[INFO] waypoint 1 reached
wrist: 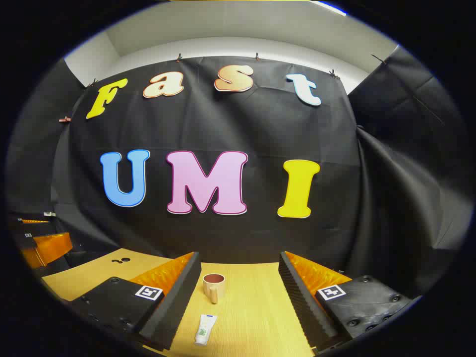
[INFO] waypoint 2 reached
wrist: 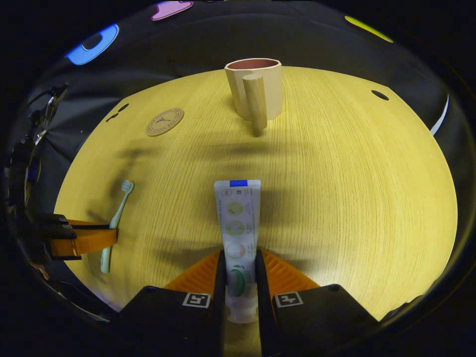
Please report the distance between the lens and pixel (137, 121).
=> roughly 327mm
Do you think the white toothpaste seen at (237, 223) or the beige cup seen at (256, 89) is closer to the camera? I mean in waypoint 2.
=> the white toothpaste
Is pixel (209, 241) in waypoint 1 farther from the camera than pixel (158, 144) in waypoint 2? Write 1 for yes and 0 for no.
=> 1
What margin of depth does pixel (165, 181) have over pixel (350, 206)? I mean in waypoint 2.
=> roughly 65mm
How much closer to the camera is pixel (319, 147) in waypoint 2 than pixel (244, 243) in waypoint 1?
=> 507mm
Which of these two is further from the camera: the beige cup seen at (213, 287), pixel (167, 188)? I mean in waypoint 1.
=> pixel (167, 188)
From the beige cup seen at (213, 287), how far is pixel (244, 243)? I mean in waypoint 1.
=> roughly 330mm
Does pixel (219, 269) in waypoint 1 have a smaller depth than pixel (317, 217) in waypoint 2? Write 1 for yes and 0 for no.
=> 0
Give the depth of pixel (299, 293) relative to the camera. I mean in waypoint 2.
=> roughly 60mm
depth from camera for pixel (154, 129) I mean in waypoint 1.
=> roughly 667mm
